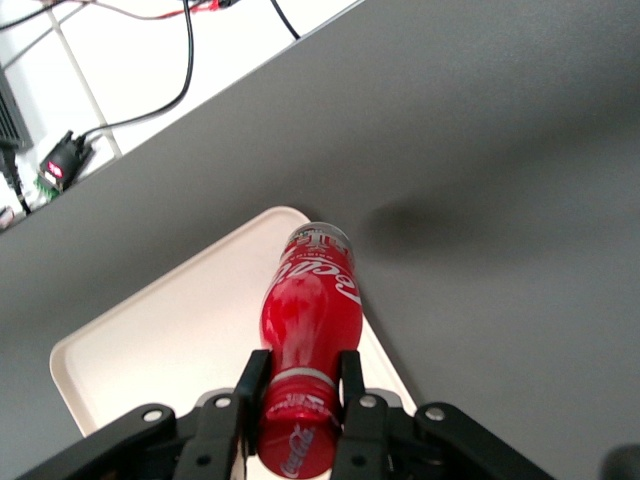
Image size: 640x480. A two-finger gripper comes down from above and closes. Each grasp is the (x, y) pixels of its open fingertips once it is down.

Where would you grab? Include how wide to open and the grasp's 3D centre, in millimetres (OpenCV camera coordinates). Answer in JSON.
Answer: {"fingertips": [[57, 126], [86, 192]], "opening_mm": 82, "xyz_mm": [-283, -91, 428]}

